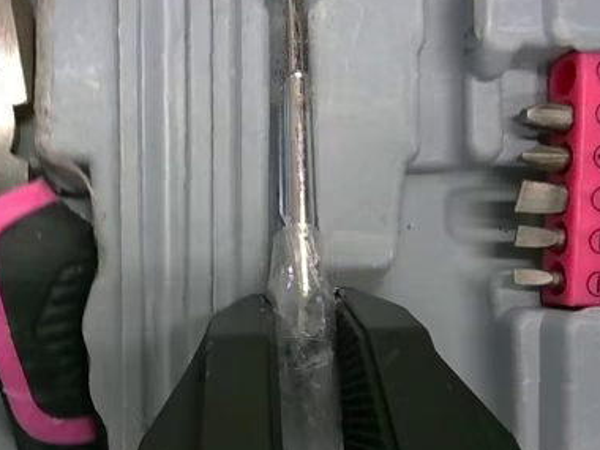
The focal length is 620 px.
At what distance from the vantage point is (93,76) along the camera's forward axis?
0.105m

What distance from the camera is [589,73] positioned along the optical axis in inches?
4.60

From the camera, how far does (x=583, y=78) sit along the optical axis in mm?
117

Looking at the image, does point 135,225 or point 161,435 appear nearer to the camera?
point 161,435

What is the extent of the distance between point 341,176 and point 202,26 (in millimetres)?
36

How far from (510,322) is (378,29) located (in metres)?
0.059

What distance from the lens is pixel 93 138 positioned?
104 millimetres

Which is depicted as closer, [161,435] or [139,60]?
[161,435]

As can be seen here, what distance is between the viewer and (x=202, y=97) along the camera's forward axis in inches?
4.31

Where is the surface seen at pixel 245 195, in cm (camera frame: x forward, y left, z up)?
(11.1, 1.0, 0.5)

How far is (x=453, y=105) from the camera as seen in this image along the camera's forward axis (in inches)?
4.68

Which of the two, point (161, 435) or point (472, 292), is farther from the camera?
point (472, 292)

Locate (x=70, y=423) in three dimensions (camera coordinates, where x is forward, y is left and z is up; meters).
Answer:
(0.098, 0.038, -0.033)

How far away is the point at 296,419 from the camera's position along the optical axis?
0.312ft

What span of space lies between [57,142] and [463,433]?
7.7 cm

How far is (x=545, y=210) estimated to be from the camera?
0.117m

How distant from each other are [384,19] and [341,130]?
0.83 inches
